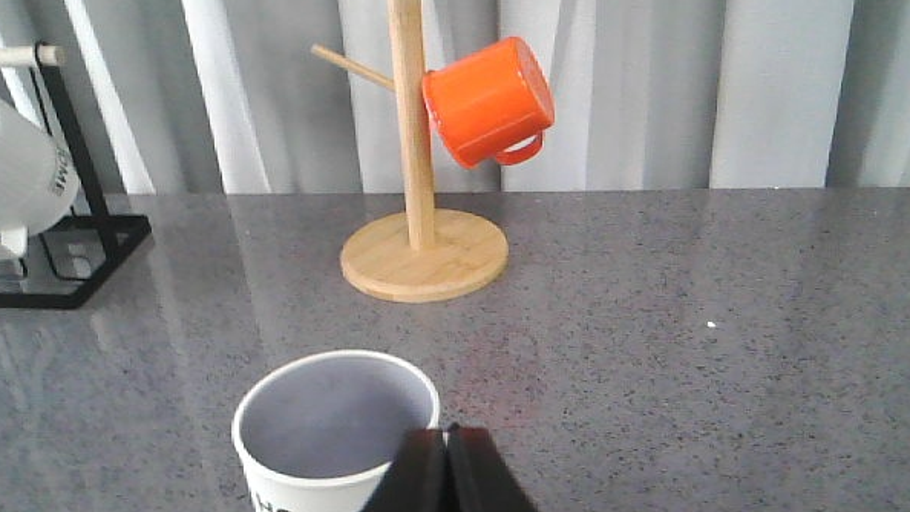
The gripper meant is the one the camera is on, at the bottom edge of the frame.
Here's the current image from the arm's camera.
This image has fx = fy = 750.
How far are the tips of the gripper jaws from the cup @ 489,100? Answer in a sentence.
The cup @ 489,100 sits 41.7 cm from the gripper's fingertips.

